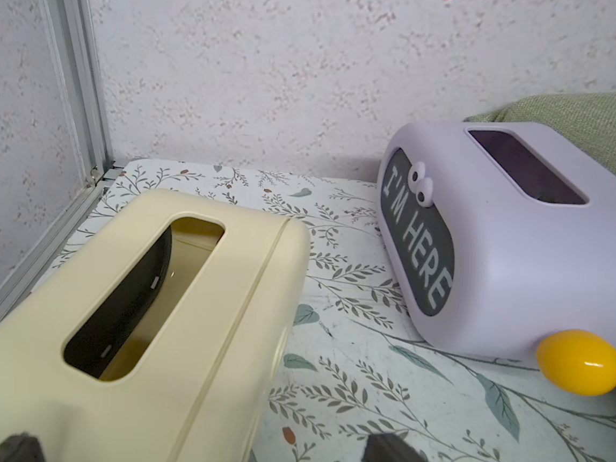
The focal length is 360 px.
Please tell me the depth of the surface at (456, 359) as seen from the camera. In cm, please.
It's about 28 centimetres away.

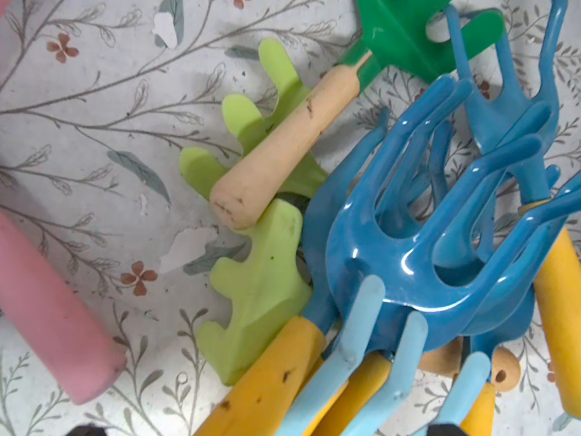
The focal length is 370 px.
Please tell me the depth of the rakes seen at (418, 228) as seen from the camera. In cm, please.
It's about 16 centimetres away.

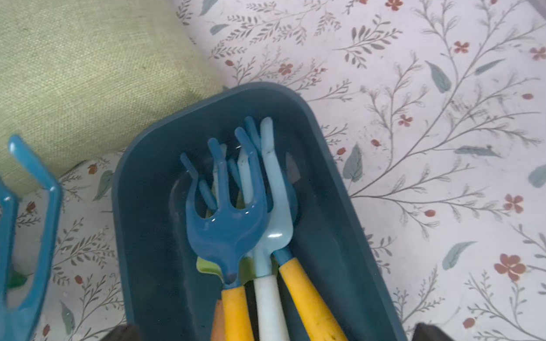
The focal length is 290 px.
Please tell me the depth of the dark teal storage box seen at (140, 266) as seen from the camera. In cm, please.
It's about 22 centimetres away.

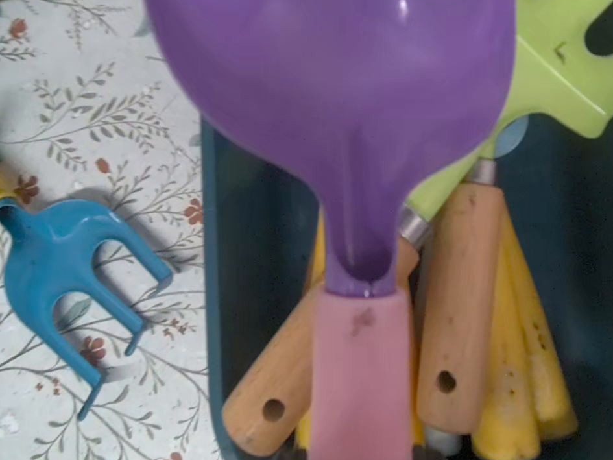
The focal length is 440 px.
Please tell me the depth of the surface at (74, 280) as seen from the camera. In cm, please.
It's about 24 centimetres away.

